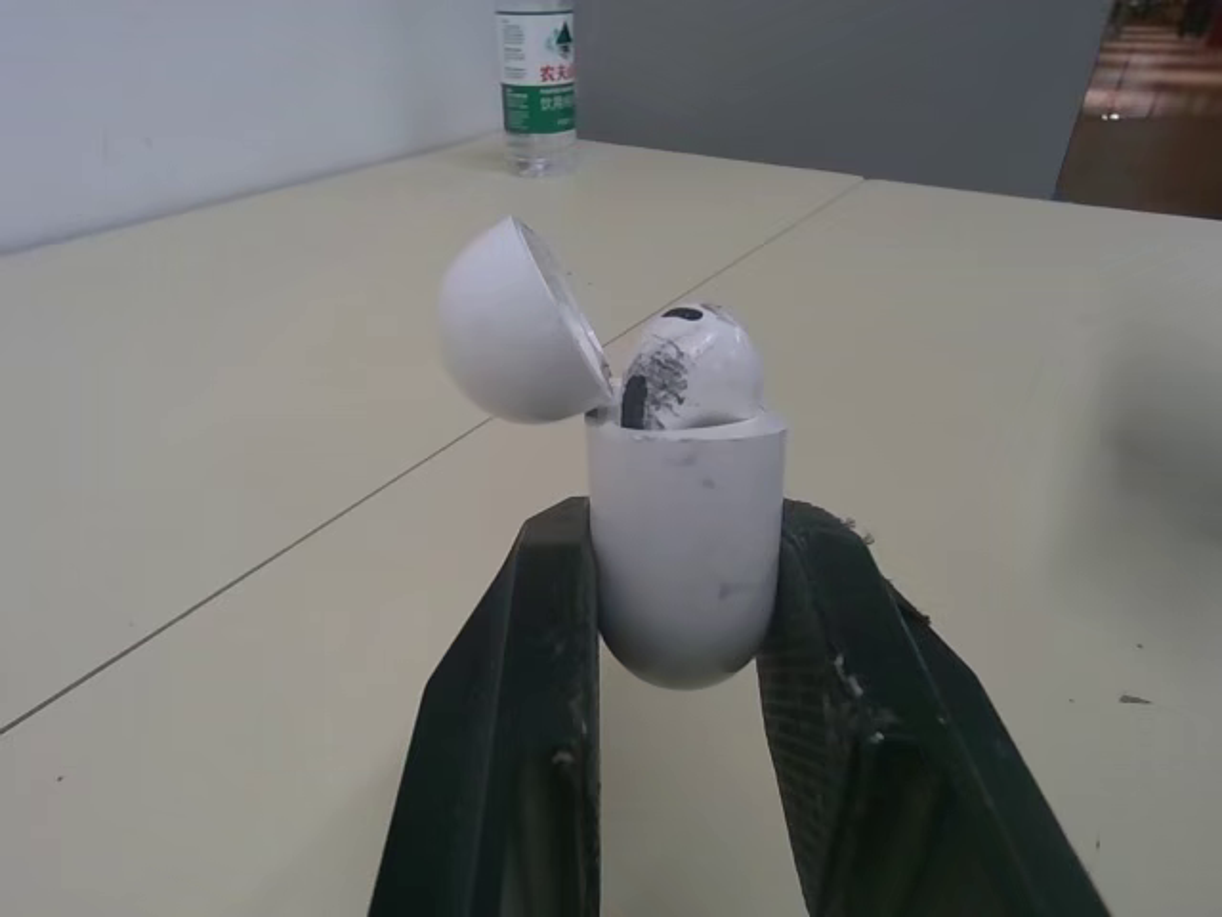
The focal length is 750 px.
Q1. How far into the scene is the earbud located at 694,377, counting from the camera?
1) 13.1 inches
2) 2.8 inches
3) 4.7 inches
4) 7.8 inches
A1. 2

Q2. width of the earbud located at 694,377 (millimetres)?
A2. 13 millimetres

